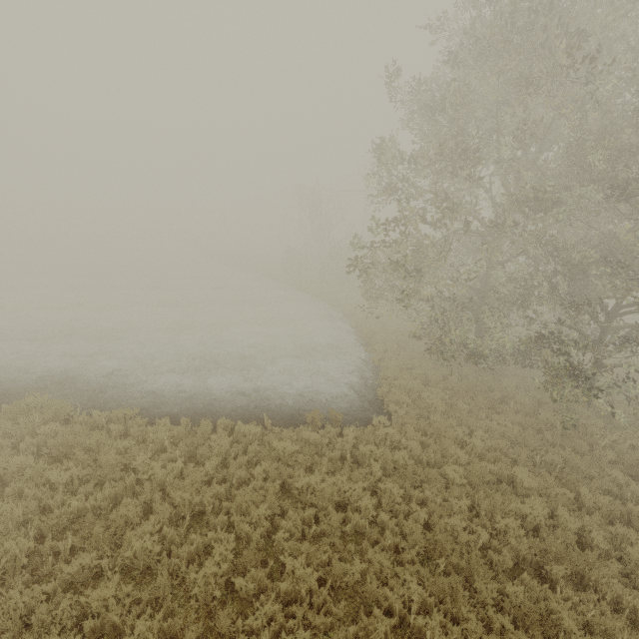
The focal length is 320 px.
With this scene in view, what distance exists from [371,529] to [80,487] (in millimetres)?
6021

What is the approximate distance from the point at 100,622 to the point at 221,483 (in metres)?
3.07

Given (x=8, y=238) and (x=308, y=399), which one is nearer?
(x=308, y=399)

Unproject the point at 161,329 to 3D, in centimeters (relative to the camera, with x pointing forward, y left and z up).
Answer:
(1748, 866, -57)

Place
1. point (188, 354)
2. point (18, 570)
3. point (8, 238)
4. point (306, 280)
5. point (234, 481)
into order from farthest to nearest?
point (8, 238) → point (306, 280) → point (188, 354) → point (234, 481) → point (18, 570)

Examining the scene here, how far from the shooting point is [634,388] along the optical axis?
1034cm

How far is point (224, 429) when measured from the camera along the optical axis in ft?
30.7

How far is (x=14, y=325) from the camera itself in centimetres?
1534

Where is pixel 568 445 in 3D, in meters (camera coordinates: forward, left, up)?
(9.44, -7.36, -3.73)

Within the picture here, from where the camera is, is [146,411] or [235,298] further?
[235,298]

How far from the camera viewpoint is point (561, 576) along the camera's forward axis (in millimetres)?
6250

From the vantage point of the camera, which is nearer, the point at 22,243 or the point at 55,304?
the point at 55,304

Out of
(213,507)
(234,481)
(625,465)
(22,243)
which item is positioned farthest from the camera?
(22,243)

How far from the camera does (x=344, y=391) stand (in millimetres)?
12727

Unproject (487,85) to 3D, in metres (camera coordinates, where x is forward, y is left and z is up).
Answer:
(10.36, -5.45, 7.59)

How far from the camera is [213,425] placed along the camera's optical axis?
953 centimetres

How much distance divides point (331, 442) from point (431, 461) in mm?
2794

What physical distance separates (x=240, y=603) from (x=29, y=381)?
10.3m

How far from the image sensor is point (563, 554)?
6363 mm

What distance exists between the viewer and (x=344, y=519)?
6.95 m

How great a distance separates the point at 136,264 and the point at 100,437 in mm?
34189

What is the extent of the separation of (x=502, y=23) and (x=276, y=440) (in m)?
14.8

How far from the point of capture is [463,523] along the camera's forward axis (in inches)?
264
